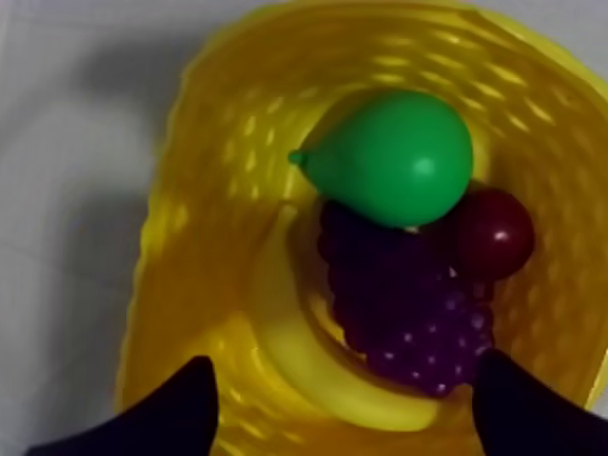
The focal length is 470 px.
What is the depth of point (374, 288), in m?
0.221
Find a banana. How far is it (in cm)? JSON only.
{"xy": [305, 354], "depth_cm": 23.7}
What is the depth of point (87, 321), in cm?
27.4
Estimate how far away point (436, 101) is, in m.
0.205
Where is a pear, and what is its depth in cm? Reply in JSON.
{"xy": [397, 158], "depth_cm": 19.7}
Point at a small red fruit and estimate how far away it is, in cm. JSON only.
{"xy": [494, 233], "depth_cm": 21.6}
